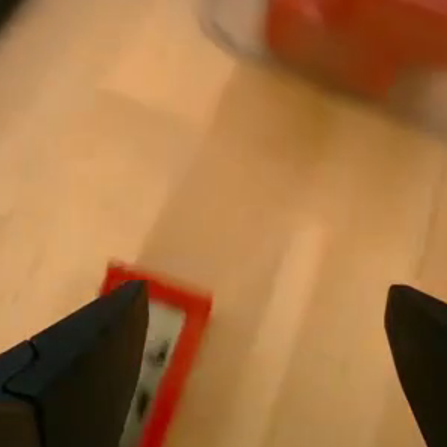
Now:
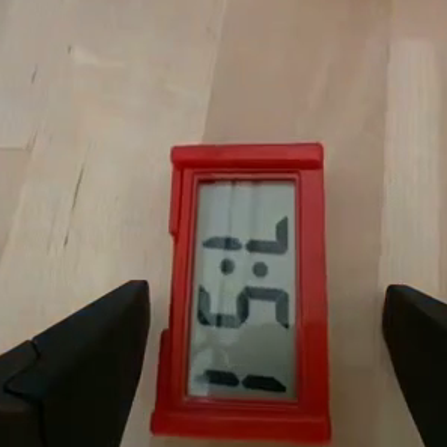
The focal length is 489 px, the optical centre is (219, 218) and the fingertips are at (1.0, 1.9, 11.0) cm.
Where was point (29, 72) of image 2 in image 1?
[27, 159]
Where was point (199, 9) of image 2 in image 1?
[170, 153]
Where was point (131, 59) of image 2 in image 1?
[109, 174]
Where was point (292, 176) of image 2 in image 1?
[185, 310]
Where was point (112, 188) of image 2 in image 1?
[58, 271]
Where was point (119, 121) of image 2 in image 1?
[81, 221]
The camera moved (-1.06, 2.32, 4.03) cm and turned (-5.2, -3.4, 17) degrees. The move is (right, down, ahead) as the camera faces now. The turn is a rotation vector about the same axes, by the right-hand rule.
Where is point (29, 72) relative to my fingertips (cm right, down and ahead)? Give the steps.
In image 1: (27, 159)
Lens distortion: small
Without the rotation = (27, 159) rotated by (5.2, 3.4, -17) degrees = (43, 170)
Parallax in y = 170 - 72 = 98 px
Pixels from centre = 170 - 218 = -48 px
Depth = (focal length × move down - pixels from centre × move ahead) / parallax = (489 × 2.32 - (-48) × 4.03) / 98 = (1134.48 - (-193.44)) / 98 = 1327.92 / 98 = 13.6 cm
Right of the camera = (x - centre x) × depth / focal length = (29 - 219) × 13.6 / 489 = -5.3 cm
Down from the camera = (y - centre y) × depth / focal length = (72 - 218) × 13.6 / 489 = -4.1 cm
From the fingertips = (right, down, depth) - fingertips = (-5.3, -4.1, 13.6) - (1.0, 1.9, 11.0) = (-6.3, -6.0, 2.6) cm
Between the fingers? no
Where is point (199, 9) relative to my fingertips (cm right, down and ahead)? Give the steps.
In image 1: (170, 153)
Lens distortion: small
Without the rotation = (170, 153) rotated by (5.2, 3.4, -17) degrees = (175, 121)
Parallax in y = 121 - 9 = 112 px
Pixels from centre = 121 - 218 = -97 px
Depth = (focal length × move down - pixels from centre × move ahead) / parallax = (489 × 2.32 - (-97) × 4.03) / 112 = (1134.48 - (-390.91)) / 112 = 1525.39 / 112 = 13.6 cm
Right of the camera = (x - centre x) × depth / focal length = (199 - 219) × 13.6 / 489 = -0.6 cm
Down from the camera = (y - centre y) × depth / focal length = (9 - 218) × 13.6 / 489 = -5.8 cm
From the fingertips = (right, down, depth) - fingertips = (-0.6, -5.8, 13.6) - (1.0, 1.9, 11.0) = (-1.6, -7.7, 2.6) cm
Between the fingers? no
